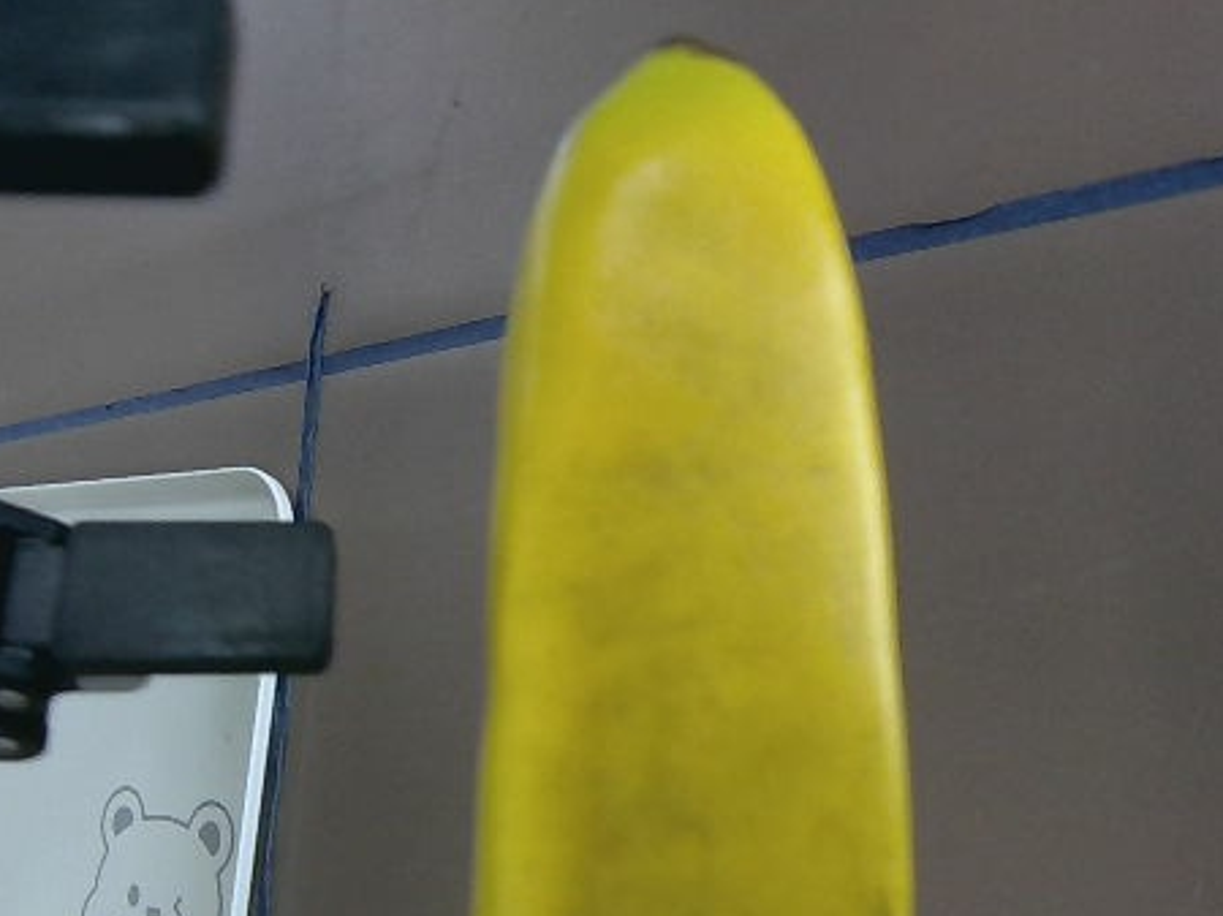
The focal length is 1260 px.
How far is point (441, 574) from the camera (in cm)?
52.1
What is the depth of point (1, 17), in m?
0.115
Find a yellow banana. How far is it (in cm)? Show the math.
Location: (694, 911)
Edge pixels: (493, 648), (895, 648)
Apparent size = 895 − 493 = 402 px
True size ≈ 3.8 cm
Depth = focal length × true size ÷ apparent size = 1260 × 3.8 ÷ 402 = 11.9 cm
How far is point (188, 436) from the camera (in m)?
0.641
